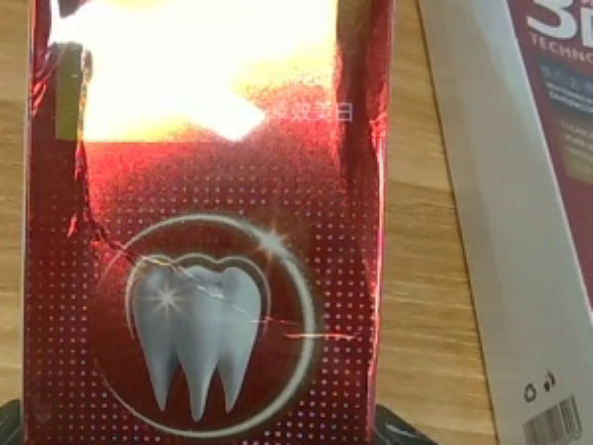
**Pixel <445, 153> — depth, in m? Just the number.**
0.250

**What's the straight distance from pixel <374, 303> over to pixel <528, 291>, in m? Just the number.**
0.090

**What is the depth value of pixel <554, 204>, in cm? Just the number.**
19.5

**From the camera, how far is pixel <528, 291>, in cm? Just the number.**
19.7

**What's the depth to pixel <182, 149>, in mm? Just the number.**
117

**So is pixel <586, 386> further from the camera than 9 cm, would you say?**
yes

